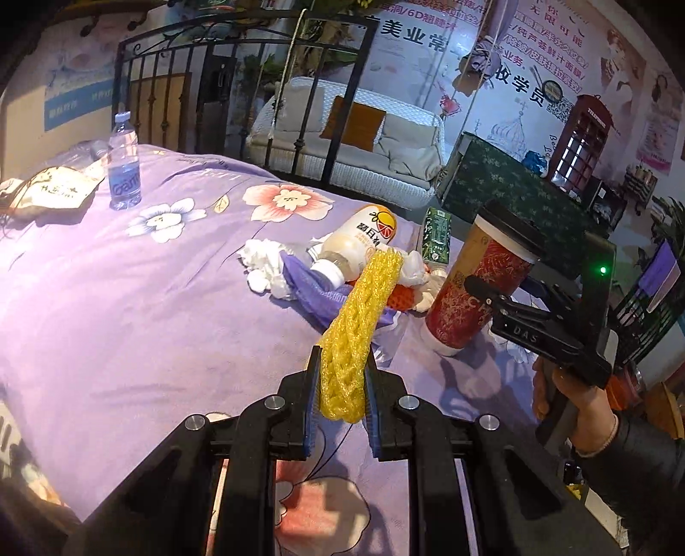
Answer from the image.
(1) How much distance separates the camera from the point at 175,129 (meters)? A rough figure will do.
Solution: 0.79 meters
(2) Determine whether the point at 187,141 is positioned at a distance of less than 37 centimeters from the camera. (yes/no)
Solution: no
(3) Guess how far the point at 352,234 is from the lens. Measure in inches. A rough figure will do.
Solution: 12 inches
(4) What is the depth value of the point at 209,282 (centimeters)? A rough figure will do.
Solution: 27 centimeters
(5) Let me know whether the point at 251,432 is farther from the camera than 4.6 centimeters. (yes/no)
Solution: yes
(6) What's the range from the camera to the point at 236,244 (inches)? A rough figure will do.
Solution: 13 inches
